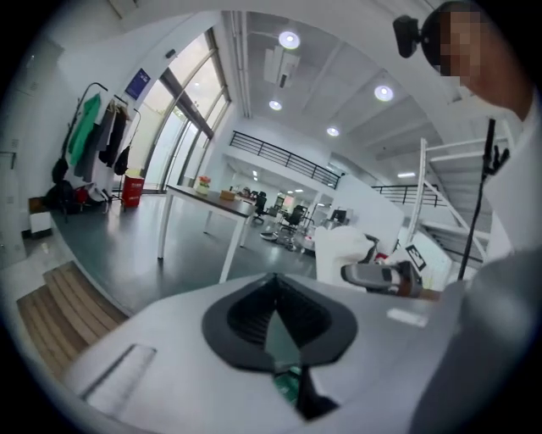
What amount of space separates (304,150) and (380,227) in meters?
4.876

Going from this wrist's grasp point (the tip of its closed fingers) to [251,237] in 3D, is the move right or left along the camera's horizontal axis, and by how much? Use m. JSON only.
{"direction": "left", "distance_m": 0.466}

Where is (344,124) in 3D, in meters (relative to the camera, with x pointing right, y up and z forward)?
(3.543, 4.401, 5.066)

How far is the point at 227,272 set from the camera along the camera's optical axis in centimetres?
103.9

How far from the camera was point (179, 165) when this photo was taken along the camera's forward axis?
3.233m

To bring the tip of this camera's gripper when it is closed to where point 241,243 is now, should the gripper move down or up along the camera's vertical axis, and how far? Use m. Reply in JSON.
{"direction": "down", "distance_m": 0.478}

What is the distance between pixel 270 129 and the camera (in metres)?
5.666

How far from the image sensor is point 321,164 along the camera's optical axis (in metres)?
6.191

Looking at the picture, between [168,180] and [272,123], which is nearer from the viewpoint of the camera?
[168,180]

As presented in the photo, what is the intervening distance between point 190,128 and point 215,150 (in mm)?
1629

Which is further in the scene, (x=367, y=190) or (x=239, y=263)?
(x=367, y=190)

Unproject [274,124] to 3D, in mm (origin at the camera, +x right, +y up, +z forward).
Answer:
(126, 4471, 5655)

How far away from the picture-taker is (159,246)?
100.2 cm

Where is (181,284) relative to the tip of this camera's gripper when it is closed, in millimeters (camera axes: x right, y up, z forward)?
(-806, -573, 794)

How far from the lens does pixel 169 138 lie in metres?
2.434

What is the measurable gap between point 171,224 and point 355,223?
17.660ft

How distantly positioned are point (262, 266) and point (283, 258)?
634 millimetres

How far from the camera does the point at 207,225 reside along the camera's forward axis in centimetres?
207.5

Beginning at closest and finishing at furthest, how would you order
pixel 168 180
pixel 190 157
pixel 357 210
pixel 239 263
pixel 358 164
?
pixel 239 263 < pixel 168 180 < pixel 190 157 < pixel 357 210 < pixel 358 164

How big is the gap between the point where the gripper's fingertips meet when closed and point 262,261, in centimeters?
194.0

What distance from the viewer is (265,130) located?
5643mm

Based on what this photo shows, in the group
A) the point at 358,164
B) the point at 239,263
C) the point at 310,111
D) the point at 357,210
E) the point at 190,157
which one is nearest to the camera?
the point at 239,263

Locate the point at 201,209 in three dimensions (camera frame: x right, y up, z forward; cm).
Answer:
(-210.6, 10.6, 350.4)

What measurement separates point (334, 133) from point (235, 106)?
14.351 ft

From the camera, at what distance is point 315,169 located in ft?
20.046

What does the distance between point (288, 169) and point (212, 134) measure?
11.796ft

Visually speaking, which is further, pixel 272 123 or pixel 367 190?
pixel 272 123
